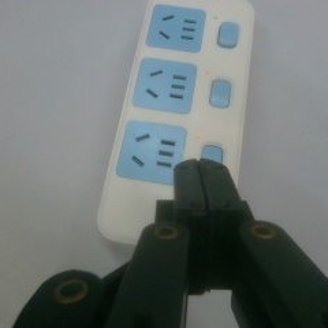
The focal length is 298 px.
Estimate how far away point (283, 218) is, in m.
0.19
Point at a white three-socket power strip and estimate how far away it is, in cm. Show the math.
Location: (174, 103)
Edge pixels: (123, 107), (240, 134)
Size in pixels = √((240 - 123)² + (134 - 107)²) = 120 px
Physical size ≈ 7.0 cm
Distance from the camera = focal length · physical size / size in pixels = 298 · 7.0 / 120 = 17.4 cm
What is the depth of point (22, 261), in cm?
17.6
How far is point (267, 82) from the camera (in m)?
0.21
